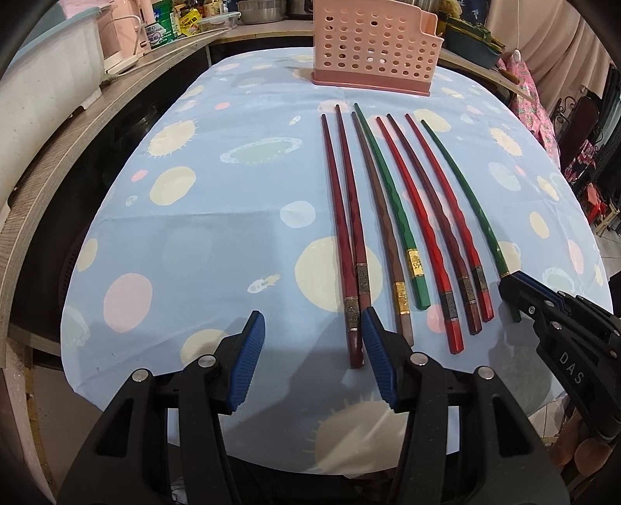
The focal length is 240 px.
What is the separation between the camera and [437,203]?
17.2 centimetres

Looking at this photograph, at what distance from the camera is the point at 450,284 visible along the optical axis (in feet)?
0.46

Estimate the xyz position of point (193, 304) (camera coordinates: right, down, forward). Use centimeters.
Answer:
(-7.4, 3.3, 13.5)

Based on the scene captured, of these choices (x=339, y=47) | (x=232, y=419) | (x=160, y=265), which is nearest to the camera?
(x=232, y=419)

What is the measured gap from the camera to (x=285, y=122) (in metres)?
0.23

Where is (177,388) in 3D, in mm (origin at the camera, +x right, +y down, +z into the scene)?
(-47, 48, 64)

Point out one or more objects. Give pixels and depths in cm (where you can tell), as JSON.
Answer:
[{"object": "blue spotted tablecloth", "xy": [194, 218], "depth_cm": 16.6}, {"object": "dark maroon chopsticks", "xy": [358, 233], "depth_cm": 15.9}, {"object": "pink perforated plastic holder", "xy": [372, 47]}]

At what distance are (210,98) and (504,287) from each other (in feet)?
1.32

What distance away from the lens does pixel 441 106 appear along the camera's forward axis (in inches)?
10.63

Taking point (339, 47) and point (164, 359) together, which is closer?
point (164, 359)

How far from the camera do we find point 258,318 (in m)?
0.11

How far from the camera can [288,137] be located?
0.21 m

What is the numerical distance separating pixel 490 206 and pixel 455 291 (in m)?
0.11

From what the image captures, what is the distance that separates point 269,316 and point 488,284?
15.7cm

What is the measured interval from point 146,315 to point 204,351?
0.172 feet

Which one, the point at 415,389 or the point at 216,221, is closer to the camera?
the point at 415,389

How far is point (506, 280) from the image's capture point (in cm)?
13.1

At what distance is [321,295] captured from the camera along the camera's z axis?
140mm
